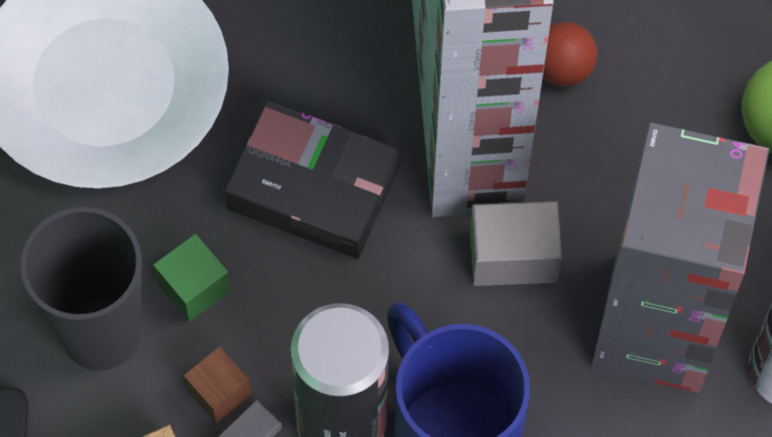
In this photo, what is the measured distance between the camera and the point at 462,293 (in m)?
1.543

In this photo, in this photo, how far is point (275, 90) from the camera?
1.594m

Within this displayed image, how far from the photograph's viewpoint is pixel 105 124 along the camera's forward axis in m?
1.580

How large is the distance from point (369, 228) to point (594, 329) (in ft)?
0.486

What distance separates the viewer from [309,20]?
161.3 cm

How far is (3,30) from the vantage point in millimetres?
1590

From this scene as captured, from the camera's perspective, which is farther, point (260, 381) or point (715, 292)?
point (260, 381)

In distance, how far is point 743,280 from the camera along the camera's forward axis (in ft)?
5.078

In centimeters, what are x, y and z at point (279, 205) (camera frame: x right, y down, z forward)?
(-6.3, -0.8, 153.3)

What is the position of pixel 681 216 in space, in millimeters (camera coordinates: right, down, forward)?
(155, -1, 1351)

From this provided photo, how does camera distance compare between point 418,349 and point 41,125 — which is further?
point 41,125

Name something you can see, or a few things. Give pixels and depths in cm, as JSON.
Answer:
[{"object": "box", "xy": [312, 178], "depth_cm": 154.0}, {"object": "cup", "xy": [86, 281], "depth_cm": 151.3}]

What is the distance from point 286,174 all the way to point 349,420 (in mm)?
186

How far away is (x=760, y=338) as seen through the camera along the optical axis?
147.6 centimetres

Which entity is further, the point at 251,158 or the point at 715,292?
the point at 251,158

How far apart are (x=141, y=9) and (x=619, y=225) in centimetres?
32.7

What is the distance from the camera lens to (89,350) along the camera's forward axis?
1.479 meters

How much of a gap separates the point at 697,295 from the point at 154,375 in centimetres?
34.0
